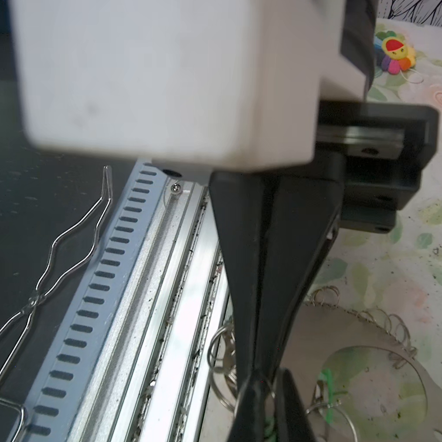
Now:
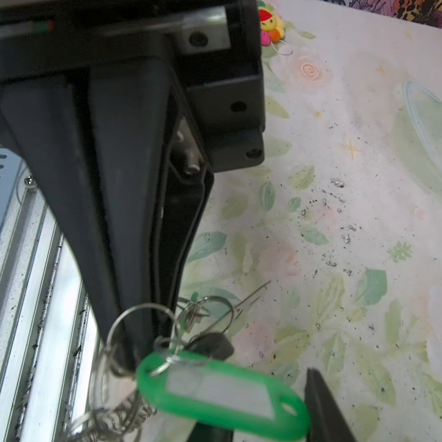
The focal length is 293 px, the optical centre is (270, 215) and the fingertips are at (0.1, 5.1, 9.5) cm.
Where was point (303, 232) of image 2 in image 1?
[436, 274]
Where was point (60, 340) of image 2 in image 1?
[183, 342]
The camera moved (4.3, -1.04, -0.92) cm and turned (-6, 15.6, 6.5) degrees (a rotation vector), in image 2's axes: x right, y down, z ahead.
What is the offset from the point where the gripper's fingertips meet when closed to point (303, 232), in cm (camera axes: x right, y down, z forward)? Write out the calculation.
Same point in image 1: (436, 274)
Lens distortion: small
With the camera's turn undone = (436, 274) rotated by (6, -15.6, -6.5) degrees = (345, 225)
Disparity in x = 345 − 303 = 42 px
Pixels from centre = 345 − 270 = 75 px
Depth = (focal length × move right − pixels from centre × move ahead) ÷ disparity = (293 × 4.3 − 75 × (-0.92)) ÷ 42 = (1259.9 − (-69)) ÷ 42 = 1328.9 ÷ 42 = 31.6 cm
Right of the camera = (x − centre x) × depth ÷ focal length = (303 − 270) × 31.6 ÷ 293 = 3.6 cm
Down from the camera = (y − centre y) × depth ÷ focal length = (232 − 215) × 31.6 ÷ 293 = 1.8 cm
From the fingertips = (right, down, depth) − fingertips = (3.6, 1.8, 31.6) − (0.1, 5.1, 9.5) = (3.5, -3.3, 22.1) cm
Between the fingers? no
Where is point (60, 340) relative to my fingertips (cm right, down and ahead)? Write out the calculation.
Same point in image 1: (183, 342)
Lens distortion: small
With the camera's turn undone = (183, 342) rotated by (6, -15.6, -6.5) degrees = (108, 334)
Disparity in x = 108 − 60 = 48 px
Pixels from centre = 108 − 270 = -162 px
Depth = (focal length × move right − pixels from centre × move ahead) ÷ disparity = (293 × 4.3 − (-162) × (-0.92)) ÷ 48 = (1259.9 − 149.04) ÷ 48 = 1110.86 ÷ 48 = 23.1 cm
Right of the camera ≈ -16.6 cm
Down from the camera ≈ 9.2 cm
From the fingertips = (right, down, depth) − fingertips = (-16.6, 9.2, 23.1) − (0.1, 5.1, 9.5) = (-16.7, 4.1, 13.6) cm
Between the fingers? no
